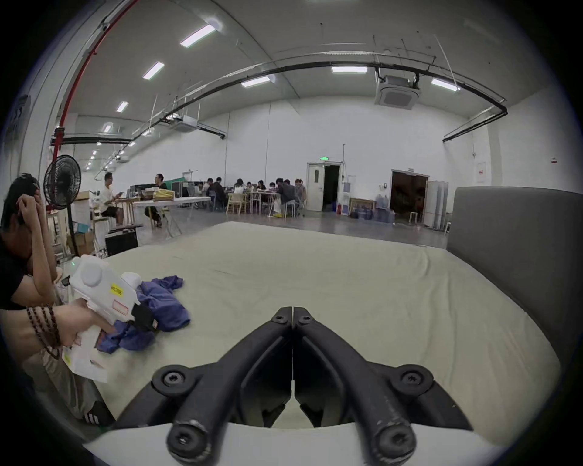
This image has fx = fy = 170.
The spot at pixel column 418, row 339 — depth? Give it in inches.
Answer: That's 11.5 in.
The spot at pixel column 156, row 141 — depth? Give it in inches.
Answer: That's 329.7 in.
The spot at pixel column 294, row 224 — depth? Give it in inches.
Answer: That's 174.6 in.
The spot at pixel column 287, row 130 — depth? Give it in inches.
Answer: That's 269.1 in.
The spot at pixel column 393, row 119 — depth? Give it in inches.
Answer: That's 206.0 in.
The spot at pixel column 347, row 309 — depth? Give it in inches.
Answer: That's 17.3 in.
